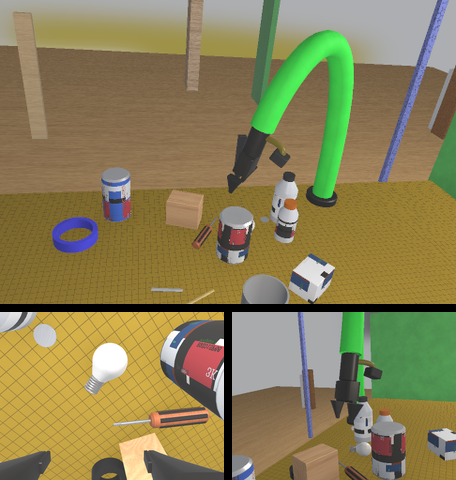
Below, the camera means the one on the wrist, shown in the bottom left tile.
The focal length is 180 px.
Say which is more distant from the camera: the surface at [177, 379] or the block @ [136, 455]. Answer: the block @ [136, 455]
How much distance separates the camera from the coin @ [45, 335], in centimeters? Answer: approx. 18.4cm
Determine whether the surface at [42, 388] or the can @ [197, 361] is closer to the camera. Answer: the can @ [197, 361]
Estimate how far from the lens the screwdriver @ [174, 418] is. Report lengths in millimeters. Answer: approx. 220mm
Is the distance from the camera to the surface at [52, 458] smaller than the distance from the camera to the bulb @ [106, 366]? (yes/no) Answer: no
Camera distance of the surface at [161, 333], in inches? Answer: approx. 7.8in
